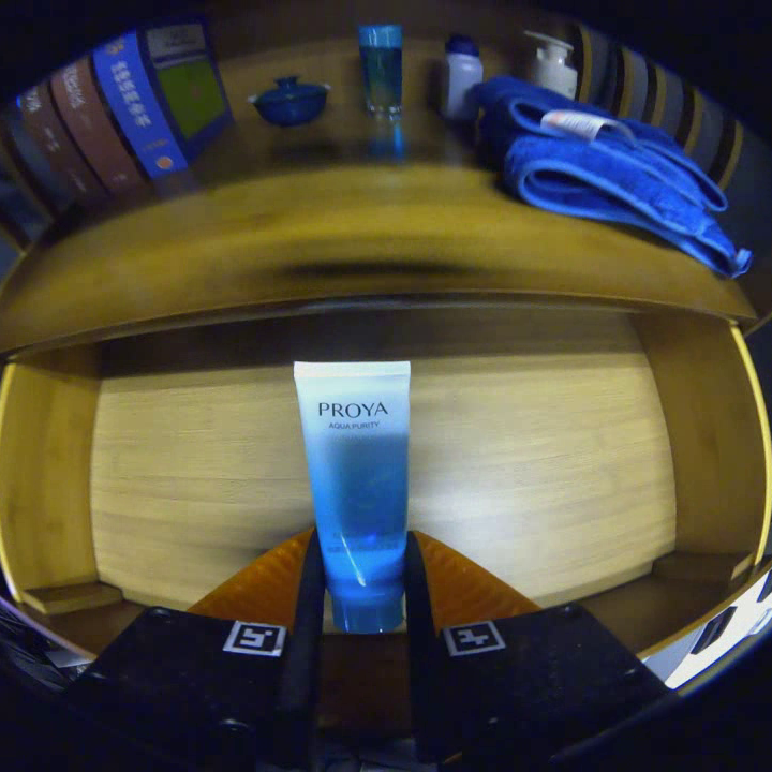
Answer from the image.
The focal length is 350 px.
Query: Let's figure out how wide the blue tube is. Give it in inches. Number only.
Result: 1.2
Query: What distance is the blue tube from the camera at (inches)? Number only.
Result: 4.0
